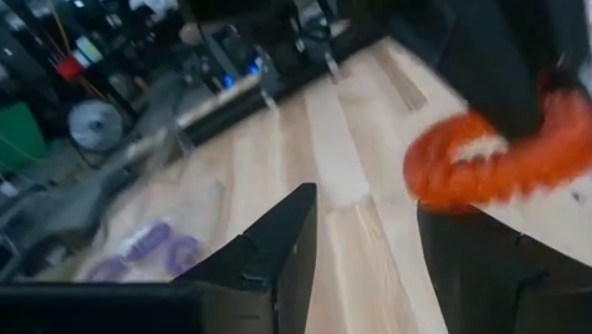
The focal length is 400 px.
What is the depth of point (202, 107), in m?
0.733
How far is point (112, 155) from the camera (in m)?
3.693
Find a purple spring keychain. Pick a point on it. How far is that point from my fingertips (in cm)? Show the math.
Where the fingertips would meet: at (371, 204), depth ≈ 11.0 cm
Purple spring keychain: at (185, 247), depth ≈ 41.3 cm
Ahead = object depth - fingertip depth = 41.3 - 11.0 = 30.3 cm
Right of the fingertips ≈ -16.2 cm
Down from the fingertips ≈ 9.8 cm
Total distance = sqrt(ahead^2 + right^2 + down^2) = sqrt(30.3^2 + (-16.2)^2 + 9.8^2) = 35.7 cm
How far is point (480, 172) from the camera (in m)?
0.090
